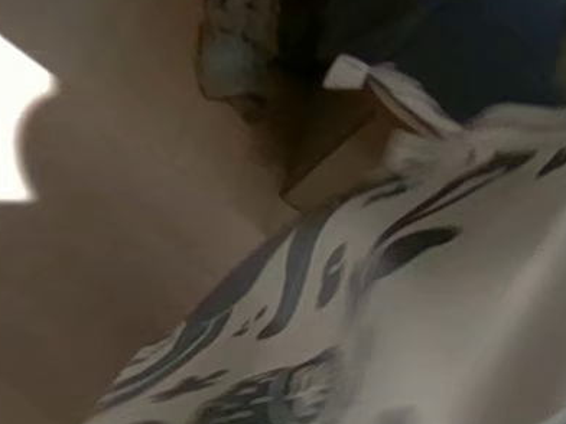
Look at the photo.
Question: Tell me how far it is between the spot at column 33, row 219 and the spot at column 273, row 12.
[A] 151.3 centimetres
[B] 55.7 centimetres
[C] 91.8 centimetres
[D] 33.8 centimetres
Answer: [A] 151.3 centimetres

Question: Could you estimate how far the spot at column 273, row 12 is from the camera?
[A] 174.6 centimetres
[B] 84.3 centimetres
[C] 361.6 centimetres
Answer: [A] 174.6 centimetres

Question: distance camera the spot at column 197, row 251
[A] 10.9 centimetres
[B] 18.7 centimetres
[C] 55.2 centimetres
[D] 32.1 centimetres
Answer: [D] 32.1 centimetres

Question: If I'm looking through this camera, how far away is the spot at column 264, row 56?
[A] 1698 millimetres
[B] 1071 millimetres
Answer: [A] 1698 millimetres

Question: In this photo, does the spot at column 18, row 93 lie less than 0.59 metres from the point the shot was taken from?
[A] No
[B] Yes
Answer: [B] Yes

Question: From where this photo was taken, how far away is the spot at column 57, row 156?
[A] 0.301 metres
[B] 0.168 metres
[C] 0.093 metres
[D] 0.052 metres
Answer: [A] 0.301 metres

